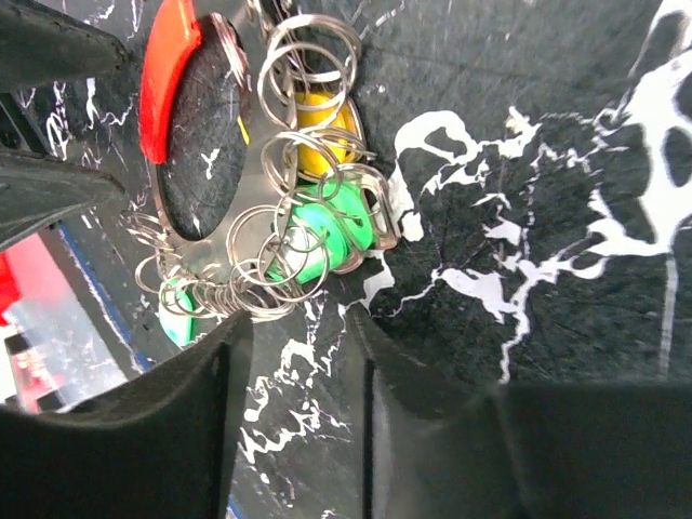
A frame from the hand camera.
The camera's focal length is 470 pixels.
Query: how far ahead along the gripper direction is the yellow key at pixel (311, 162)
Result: 22 mm from the fingertips.
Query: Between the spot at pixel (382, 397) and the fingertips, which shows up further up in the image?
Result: The fingertips are further up in the image.
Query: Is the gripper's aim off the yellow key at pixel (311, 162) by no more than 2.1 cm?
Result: No.
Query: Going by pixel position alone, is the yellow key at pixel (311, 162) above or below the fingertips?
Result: In the image, the yellow key at pixel (311, 162) is above the fingertips.
